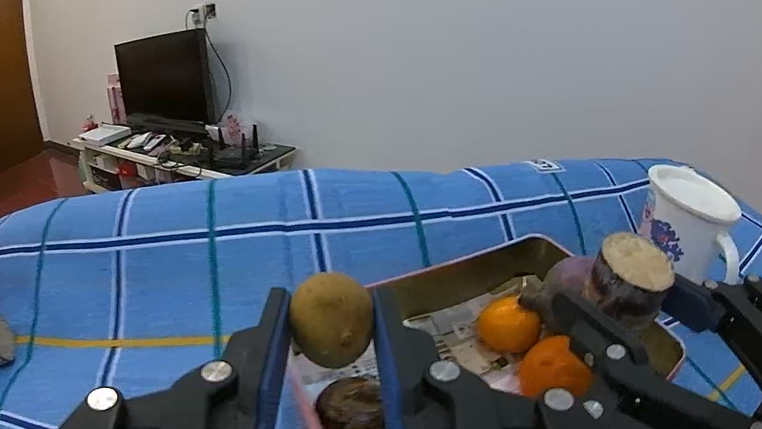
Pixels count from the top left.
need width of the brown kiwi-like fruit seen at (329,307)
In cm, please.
2.4 cm
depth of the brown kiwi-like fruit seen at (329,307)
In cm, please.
10.3 cm
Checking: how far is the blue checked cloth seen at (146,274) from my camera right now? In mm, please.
256 mm
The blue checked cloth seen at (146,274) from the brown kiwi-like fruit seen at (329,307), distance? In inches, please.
8.1 in
